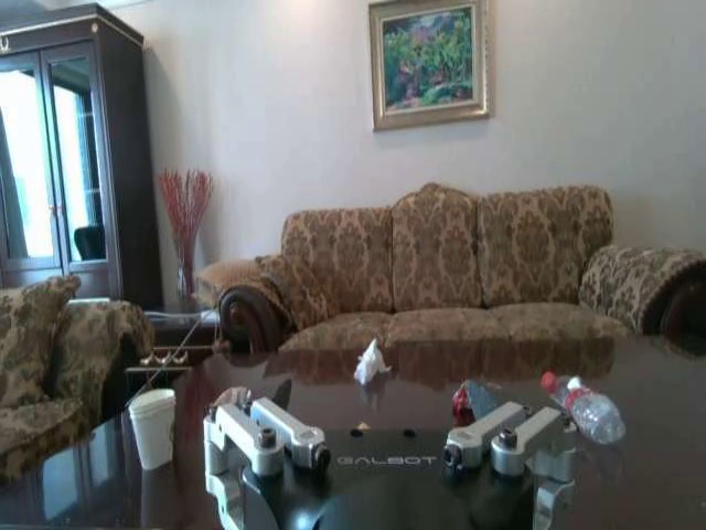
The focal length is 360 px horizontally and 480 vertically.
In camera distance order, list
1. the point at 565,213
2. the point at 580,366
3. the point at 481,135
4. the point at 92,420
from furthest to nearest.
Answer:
1. the point at 481,135
2. the point at 565,213
3. the point at 92,420
4. the point at 580,366

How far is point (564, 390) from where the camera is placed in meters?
0.730

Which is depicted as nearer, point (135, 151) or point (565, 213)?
point (565, 213)

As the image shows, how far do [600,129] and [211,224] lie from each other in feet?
9.100

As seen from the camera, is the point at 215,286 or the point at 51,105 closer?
the point at 215,286

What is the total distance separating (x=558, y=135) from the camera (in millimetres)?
2318

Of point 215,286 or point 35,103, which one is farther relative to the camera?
point 35,103

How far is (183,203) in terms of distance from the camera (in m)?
2.650

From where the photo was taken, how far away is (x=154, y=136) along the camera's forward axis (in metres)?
2.817

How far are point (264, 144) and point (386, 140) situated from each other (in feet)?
3.006

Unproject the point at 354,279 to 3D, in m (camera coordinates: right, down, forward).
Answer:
(-0.017, 0.040, 2.255)

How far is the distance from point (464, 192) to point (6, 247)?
3359 mm

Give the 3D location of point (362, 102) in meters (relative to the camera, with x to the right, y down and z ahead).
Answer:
(0.036, -0.901, 2.537)

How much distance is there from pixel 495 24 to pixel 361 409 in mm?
2301

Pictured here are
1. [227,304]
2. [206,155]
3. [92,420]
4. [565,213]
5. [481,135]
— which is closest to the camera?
[92,420]

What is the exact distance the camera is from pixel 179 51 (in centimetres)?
273.8

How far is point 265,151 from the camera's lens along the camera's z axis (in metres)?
2.673

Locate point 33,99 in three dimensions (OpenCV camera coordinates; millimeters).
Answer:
(-2324, -921, 2544)

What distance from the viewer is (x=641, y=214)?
2248 mm

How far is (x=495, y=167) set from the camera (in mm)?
2401

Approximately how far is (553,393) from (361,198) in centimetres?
193.6

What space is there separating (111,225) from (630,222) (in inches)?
136.35

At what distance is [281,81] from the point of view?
2622 mm
